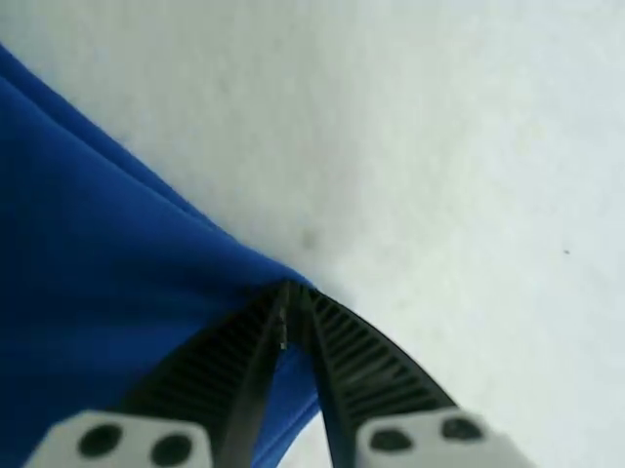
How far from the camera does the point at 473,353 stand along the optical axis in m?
0.14

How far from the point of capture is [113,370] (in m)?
0.13

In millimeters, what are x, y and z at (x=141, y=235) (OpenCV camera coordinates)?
(-48, 0, 118)

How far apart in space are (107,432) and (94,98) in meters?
0.08

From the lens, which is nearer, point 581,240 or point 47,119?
point 47,119

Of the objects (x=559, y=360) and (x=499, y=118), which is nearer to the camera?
(x=499, y=118)

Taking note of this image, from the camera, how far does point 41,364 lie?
0.12 m

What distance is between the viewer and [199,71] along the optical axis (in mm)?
112

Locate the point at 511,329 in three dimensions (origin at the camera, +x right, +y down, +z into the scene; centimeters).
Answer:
(6.1, 3.1, 14.2)

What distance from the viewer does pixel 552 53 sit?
0.382 feet

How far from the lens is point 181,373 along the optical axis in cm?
9.2

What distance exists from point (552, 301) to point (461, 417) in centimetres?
8.0

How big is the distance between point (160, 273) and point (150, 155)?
0.106 feet

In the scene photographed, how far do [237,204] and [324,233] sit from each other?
0.086 ft

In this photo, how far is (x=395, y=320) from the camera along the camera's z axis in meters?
0.14

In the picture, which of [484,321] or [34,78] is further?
[484,321]

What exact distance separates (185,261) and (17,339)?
5.1cm

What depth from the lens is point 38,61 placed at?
109 mm

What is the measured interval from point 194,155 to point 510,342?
0.373ft

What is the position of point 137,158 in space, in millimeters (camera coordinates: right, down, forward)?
(-49, -20, 118)

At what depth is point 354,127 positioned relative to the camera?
11.9 cm
